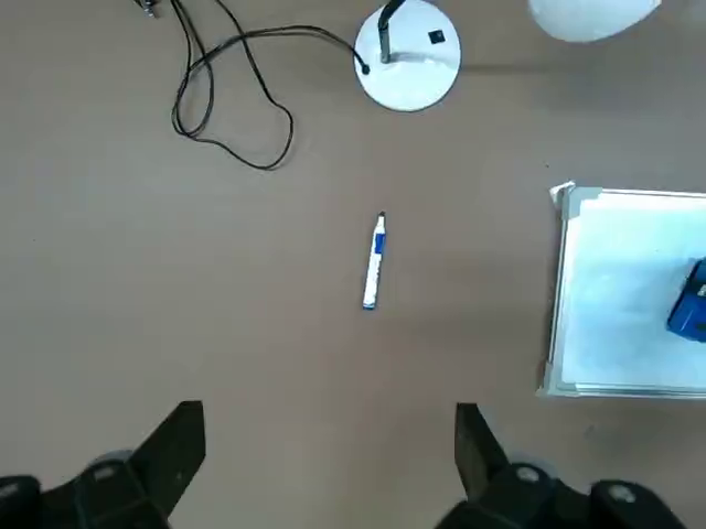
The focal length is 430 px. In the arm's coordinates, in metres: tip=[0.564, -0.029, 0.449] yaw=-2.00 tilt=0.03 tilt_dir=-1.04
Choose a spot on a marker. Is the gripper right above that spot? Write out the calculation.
Marker: at (378, 234)
Spot straight below the gripper: (348, 274)
Offset right in the picture ≈ 0.043 m
Offset up in the picture ≈ 0.056 m
Picture right, in the arm's axes = (cos(yaw), sin(yaw)) = (cos(-2.00), sin(-2.00)) = (-0.416, -0.909)
Picture up, in the arm's axes = (-sin(yaw), cos(yaw)) = (0.909, -0.416)
Move = offset right * picture right + offset up * picture up = 0.043 * (-0.416, -0.909) + 0.056 * (0.909, -0.416) = (0.033, -0.062) m
Goal = tip + move = (0.564, -0.029) + (0.033, -0.062) = (0.597, -0.091) m
Distance to move = sqrt(0.033^2 + (-0.062)^2) = 0.070 m
Lined up (within 0.02 m)? 0.070 >= 0.02, so no
